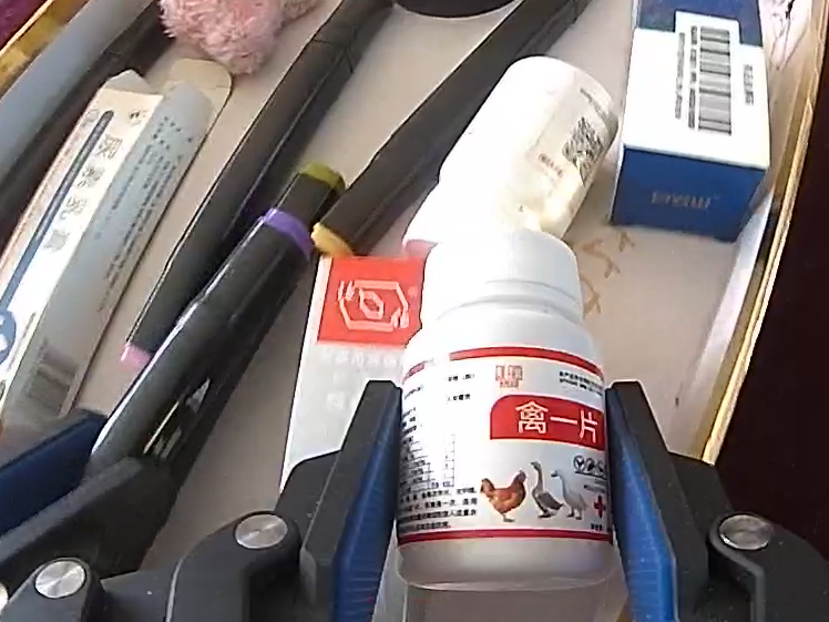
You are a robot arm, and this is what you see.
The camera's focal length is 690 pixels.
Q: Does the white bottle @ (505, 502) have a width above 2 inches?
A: no
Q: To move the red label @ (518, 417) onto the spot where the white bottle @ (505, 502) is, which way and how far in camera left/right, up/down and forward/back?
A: 0.1 inches to the left / 0.4 inches down / 0.3 inches back
